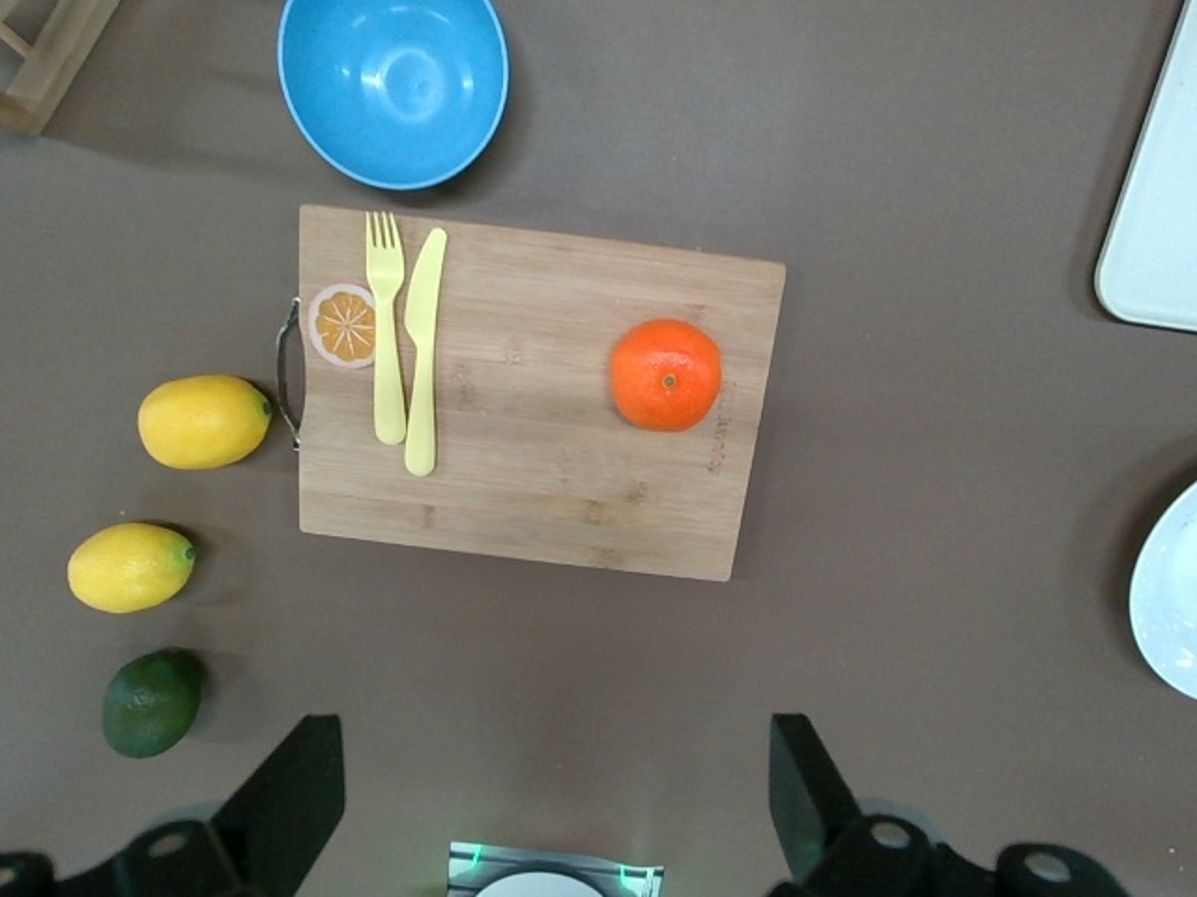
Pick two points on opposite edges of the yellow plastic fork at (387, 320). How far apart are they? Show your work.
True size ≈ 15.8 cm
Edge pixels: (383, 211), (393, 443)
Size in the image = √((393 - 383)² + (443 - 211)²) = 232 px
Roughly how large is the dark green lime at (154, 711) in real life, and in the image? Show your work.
True size ≈ 7.6 cm
Edge pixels: (154, 653), (154, 755)
Size in the image = 755 - 653 = 102 px
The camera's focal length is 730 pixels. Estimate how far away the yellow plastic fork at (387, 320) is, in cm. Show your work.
Distance from the camera = focal length · true size / size in the image = 730 · 15.8 / 232 = 49.7 cm
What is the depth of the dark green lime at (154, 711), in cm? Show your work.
Distance from the camera = focal length · true size / size in the image = 730 · 7.6 / 102 = 54.4 cm
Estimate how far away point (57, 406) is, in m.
0.530
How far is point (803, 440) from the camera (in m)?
0.537
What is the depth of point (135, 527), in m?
0.521
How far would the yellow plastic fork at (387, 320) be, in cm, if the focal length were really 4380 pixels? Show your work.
Distance from the camera = focal length · true size / size in the image = 4380 · 15.8 / 232 = 298.3 cm
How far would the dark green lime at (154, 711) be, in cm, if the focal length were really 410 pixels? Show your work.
Distance from the camera = focal length · true size / size in the image = 410 · 7.6 / 102 = 30.5 cm
